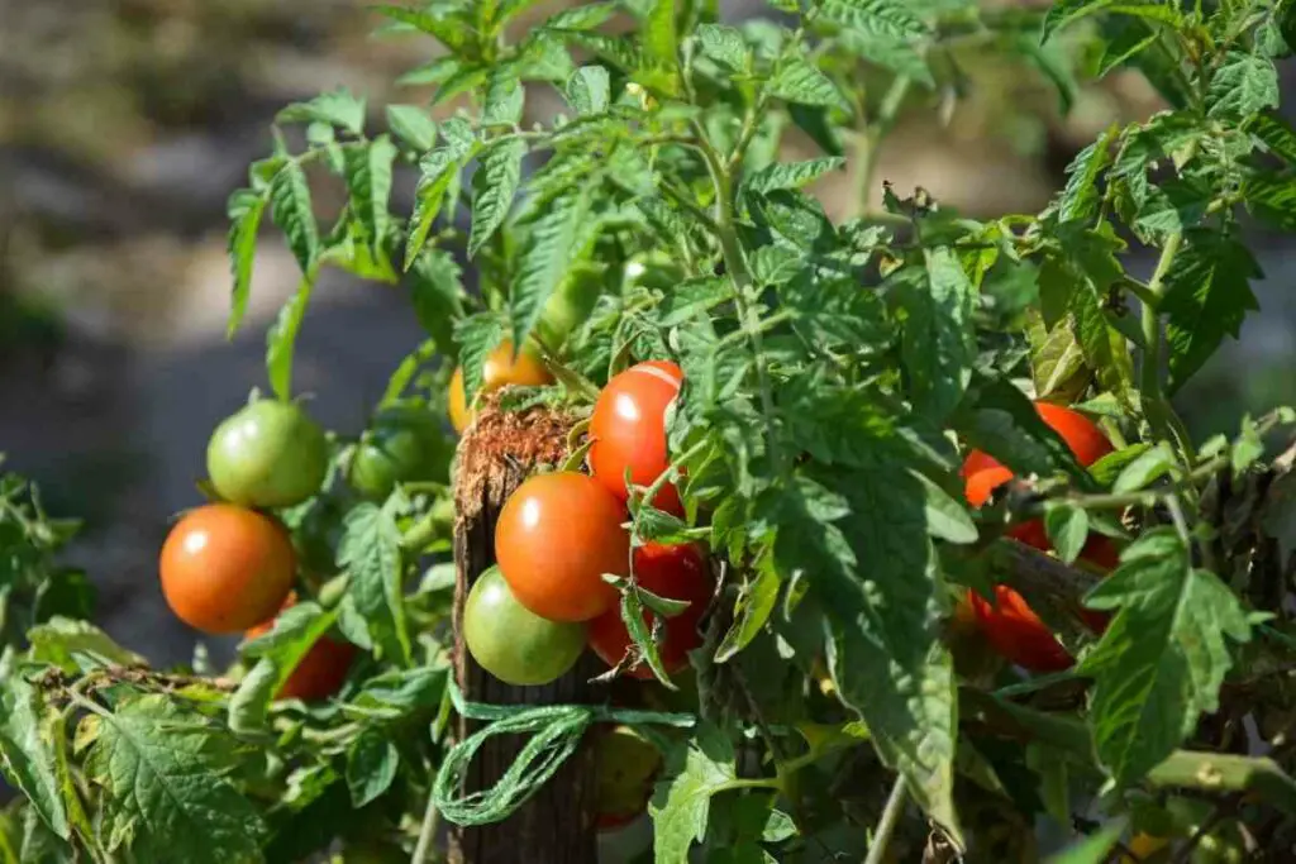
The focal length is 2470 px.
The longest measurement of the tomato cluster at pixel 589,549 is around 125 mm.
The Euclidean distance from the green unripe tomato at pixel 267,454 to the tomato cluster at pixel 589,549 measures 242 mm.
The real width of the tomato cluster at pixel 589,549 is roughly 79 mm.
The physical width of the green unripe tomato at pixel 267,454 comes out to 46 mm.
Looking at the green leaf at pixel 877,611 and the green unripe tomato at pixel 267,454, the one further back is the green unripe tomato.
